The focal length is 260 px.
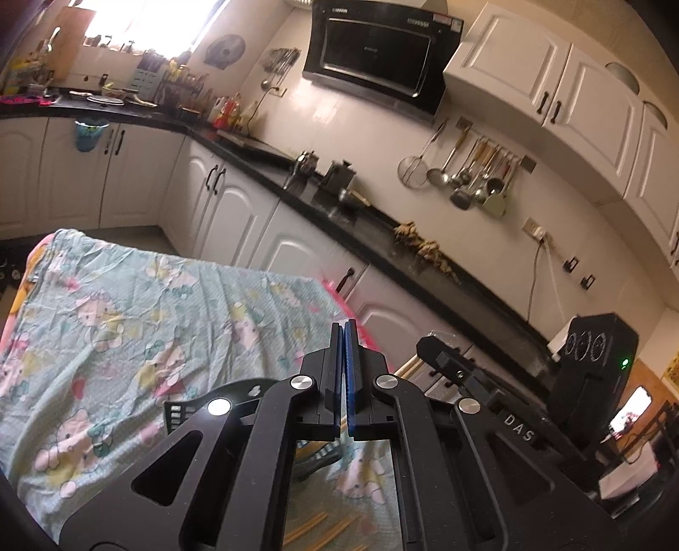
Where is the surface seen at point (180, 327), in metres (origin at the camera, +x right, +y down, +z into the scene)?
(-0.265, 0.096, 0.373)

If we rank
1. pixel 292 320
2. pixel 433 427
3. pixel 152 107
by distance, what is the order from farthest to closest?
pixel 152 107
pixel 292 320
pixel 433 427

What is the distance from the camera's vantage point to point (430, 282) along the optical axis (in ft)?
2.53

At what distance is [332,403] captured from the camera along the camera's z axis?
0.07 metres

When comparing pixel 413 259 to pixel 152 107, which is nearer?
pixel 413 259

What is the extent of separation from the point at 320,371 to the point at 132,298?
1.446 ft

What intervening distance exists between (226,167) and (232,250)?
1.190ft

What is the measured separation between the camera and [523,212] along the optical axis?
0.97 meters

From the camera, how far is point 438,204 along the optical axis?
1.15m

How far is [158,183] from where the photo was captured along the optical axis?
115.3 centimetres

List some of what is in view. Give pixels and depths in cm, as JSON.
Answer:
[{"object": "light blue cartoon-print cloth", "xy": [127, 322], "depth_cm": 31.0}]

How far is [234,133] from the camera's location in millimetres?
1388

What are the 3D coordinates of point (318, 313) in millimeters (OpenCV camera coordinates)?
(-51, 106, 641)

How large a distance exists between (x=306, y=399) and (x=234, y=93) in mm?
2169

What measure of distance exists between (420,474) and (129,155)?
4.893 feet

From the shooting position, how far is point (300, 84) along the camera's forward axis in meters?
1.39

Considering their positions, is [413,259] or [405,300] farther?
[413,259]

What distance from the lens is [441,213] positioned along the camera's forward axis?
115.2 cm
